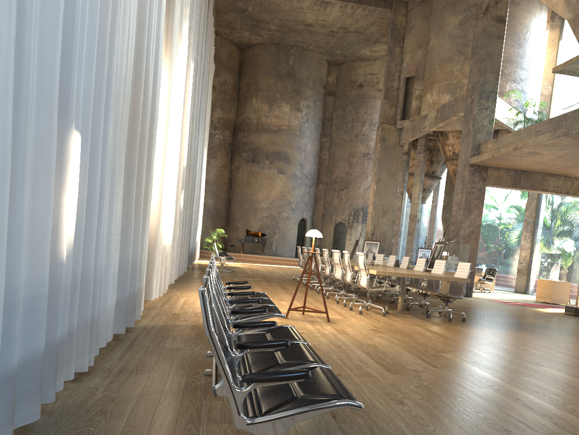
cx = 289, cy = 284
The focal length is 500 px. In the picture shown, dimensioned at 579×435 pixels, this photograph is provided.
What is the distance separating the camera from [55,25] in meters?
2.19

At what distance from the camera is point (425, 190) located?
23529 mm

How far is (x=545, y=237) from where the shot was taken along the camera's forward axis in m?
34.7

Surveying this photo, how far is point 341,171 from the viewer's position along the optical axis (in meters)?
28.3

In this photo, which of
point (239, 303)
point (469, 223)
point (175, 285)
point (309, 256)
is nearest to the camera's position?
point (239, 303)

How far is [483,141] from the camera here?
1439 centimetres

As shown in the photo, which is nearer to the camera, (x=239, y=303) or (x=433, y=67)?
(x=239, y=303)

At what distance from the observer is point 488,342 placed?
657 cm

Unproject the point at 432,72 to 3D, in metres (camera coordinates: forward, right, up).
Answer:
(18.51, 5.34, 7.91)

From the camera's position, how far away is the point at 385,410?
3313mm

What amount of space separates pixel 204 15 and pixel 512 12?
11009 mm

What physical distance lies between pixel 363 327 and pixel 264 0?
19.9 m

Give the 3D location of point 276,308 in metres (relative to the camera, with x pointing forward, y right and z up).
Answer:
(4.78, -0.13, -0.23)

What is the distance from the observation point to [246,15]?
2338 cm

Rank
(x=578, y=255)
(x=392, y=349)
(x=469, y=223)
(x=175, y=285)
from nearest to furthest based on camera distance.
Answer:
(x=392, y=349) < (x=175, y=285) < (x=469, y=223) < (x=578, y=255)

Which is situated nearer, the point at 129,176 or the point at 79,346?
the point at 79,346

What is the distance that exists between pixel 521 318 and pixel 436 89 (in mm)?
11264

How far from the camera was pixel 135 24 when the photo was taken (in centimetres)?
414

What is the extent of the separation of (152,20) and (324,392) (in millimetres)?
4085

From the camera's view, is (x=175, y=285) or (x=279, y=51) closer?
(x=175, y=285)

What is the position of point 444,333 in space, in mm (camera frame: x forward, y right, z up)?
(7050, 2202, -687)

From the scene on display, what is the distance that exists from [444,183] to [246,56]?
3336 cm

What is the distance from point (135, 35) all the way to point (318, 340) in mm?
3475
